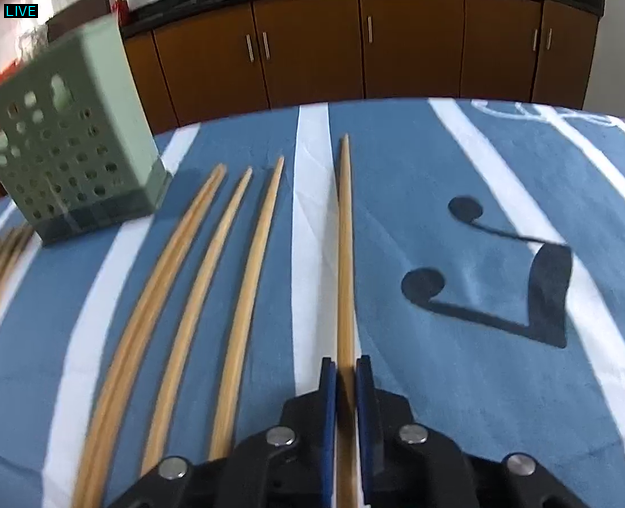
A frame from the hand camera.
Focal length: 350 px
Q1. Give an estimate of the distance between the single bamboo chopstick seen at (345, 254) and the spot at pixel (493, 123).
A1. 228 mm or so.

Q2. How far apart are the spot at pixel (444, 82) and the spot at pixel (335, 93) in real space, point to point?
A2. It comes to 462 mm.

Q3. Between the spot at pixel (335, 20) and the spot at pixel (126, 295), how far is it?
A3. 1269 mm or so.

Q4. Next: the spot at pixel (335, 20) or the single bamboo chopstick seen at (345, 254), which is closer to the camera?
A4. Pretty sure it's the single bamboo chopstick seen at (345, 254).

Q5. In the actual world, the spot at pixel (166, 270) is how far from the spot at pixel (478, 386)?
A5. Looks like 169 mm.

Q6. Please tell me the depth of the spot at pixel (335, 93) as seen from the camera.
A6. About 1292 mm from the camera.

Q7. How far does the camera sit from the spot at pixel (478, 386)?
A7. That's 121 mm.

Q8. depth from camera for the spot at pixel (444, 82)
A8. 1264 mm.

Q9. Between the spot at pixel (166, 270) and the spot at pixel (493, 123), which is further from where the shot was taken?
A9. Looks like the spot at pixel (493, 123).

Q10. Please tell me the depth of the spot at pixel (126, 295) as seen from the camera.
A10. It's about 184 mm away.

